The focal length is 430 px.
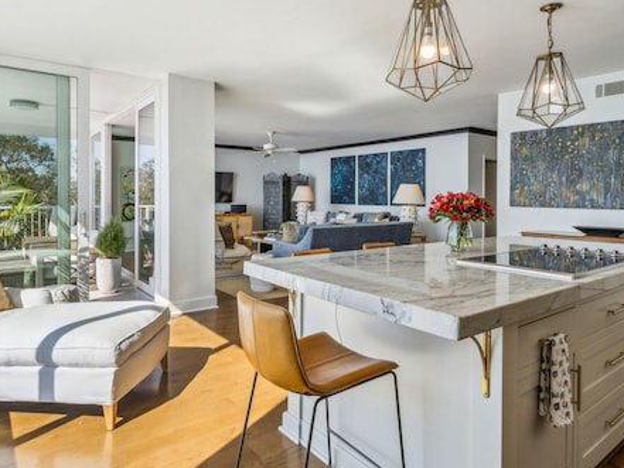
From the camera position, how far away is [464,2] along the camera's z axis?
8.89 feet

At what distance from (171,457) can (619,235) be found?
4.30 metres

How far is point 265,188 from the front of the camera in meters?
10.4

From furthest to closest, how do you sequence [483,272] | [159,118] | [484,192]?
[484,192]
[159,118]
[483,272]

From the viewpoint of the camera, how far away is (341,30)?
3153mm

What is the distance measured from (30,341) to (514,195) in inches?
193

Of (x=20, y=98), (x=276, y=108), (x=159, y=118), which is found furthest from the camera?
(x=276, y=108)

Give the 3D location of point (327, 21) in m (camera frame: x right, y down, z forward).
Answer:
(0.11, -1.51, 2.99)

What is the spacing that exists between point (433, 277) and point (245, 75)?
10.8 feet

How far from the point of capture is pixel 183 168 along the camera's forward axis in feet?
14.1

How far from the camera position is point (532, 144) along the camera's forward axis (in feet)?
16.1

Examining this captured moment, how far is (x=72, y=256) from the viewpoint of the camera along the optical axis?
407 cm

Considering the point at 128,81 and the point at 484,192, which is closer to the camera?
the point at 128,81

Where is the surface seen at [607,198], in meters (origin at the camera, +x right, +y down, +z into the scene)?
(2.91, -0.36, 4.41)

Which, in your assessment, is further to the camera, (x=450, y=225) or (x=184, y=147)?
(x=184, y=147)

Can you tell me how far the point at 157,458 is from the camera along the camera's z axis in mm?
2003

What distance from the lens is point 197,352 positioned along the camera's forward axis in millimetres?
3318

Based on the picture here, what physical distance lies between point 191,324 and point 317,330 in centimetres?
222

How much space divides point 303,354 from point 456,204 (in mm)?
1377

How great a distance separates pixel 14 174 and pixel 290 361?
3556 mm

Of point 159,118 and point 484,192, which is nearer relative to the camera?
point 159,118

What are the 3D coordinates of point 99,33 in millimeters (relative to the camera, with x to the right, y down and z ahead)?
(-1638, -1551, 3152)

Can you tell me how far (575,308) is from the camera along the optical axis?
1746mm
